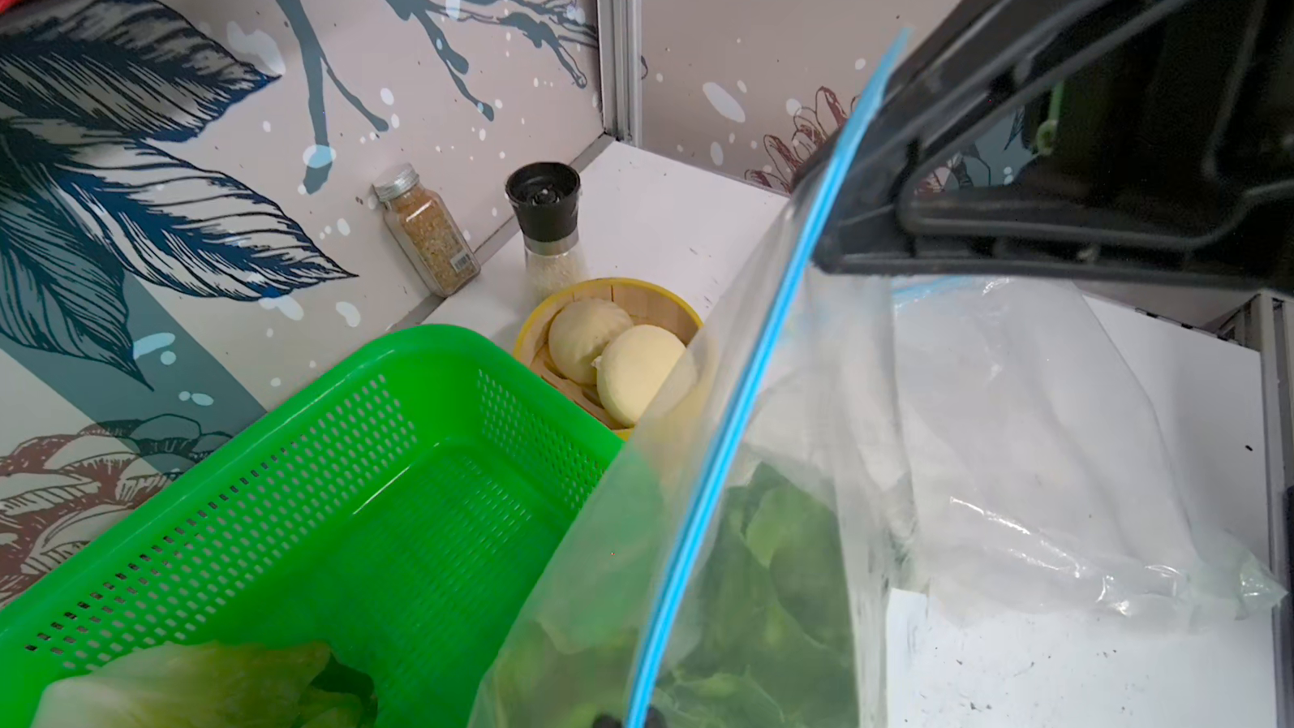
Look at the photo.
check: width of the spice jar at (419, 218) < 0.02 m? No
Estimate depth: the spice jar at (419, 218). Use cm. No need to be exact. 53 cm
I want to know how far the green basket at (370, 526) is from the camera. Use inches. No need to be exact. 17 in
